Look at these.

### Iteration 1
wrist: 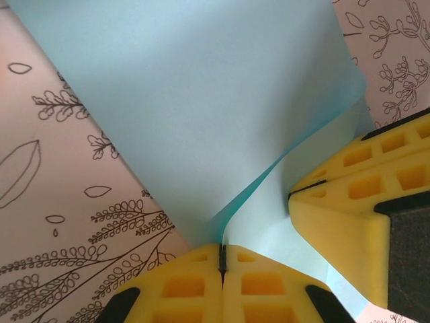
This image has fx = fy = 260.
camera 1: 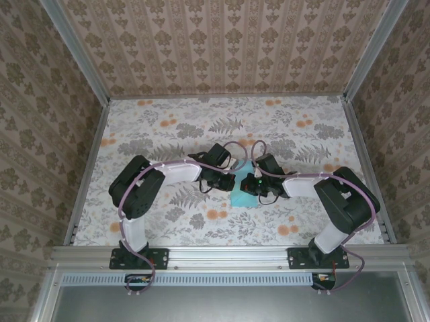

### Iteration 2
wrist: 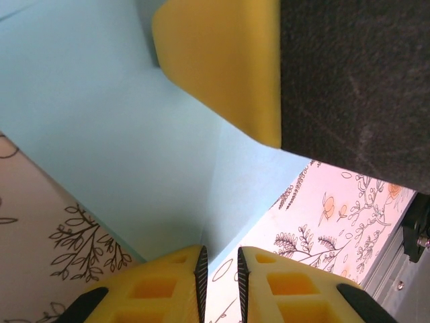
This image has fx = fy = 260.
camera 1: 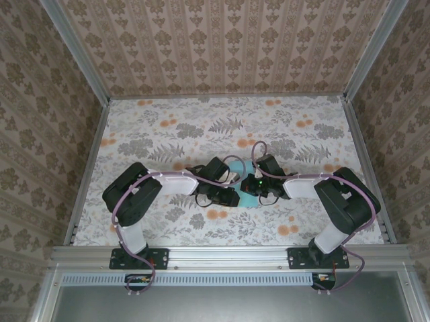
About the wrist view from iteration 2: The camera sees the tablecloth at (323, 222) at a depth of 149 millimeters.
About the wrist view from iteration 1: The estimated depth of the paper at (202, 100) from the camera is 86 millimeters.
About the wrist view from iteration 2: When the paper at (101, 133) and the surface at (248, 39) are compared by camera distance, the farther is the paper at (101, 133).
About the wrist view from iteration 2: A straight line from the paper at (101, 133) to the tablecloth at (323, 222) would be 129 millimeters long.
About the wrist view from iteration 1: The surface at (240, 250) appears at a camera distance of 83 millimeters.
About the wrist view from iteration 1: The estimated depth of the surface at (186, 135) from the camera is 85 millimeters.
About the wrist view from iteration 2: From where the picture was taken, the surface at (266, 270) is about 71 millimeters away.
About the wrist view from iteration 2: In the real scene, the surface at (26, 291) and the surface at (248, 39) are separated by 75 millimeters, point to point.
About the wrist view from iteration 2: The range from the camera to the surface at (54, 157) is 61 millimeters.
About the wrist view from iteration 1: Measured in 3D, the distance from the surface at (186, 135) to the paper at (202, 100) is 12 millimeters.
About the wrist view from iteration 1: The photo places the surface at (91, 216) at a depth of 77 millimeters.
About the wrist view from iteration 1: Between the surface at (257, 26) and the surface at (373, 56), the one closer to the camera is the surface at (257, 26).
